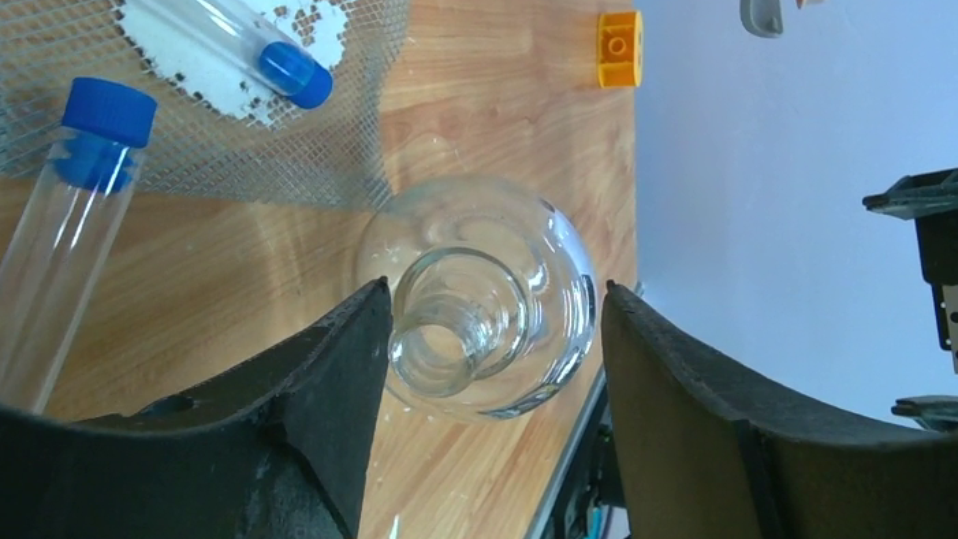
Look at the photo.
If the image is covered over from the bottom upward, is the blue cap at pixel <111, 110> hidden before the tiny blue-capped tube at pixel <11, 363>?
no
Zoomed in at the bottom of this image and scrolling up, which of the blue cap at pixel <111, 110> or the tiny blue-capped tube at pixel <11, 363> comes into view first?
the tiny blue-capped tube
